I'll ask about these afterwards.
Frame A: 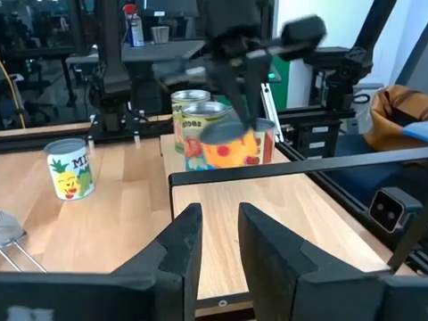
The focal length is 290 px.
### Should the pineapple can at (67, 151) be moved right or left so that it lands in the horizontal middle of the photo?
right

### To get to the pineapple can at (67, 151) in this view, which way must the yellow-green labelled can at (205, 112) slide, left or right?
left

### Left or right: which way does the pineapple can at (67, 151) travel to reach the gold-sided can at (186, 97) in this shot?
right

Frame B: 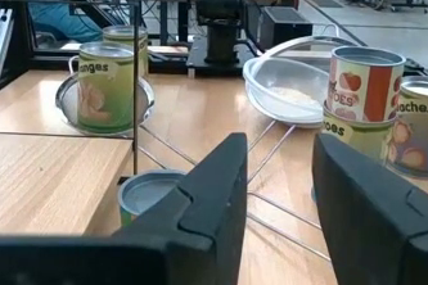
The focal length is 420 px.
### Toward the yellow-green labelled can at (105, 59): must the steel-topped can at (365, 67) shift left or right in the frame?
left

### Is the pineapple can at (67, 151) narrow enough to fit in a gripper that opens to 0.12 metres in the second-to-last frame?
yes

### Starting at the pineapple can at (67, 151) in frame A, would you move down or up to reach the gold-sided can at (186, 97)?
up

